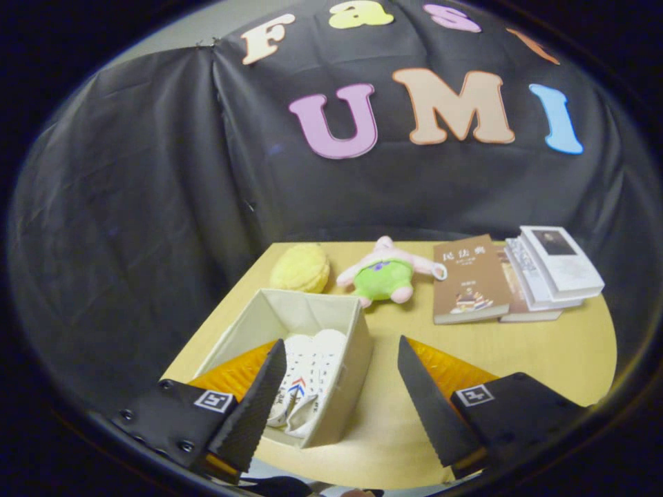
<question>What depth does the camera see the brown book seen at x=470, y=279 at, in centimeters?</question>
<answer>43.6</answer>
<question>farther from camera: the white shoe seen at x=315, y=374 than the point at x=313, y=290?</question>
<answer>Nope</answer>
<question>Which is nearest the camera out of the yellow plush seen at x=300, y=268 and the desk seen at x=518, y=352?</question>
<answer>desk</answer>
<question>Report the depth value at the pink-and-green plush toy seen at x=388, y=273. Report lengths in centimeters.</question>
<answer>47.1</answer>
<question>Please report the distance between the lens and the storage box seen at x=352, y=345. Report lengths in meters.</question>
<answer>0.288</answer>
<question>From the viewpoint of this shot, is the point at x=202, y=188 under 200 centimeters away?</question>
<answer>Yep</answer>
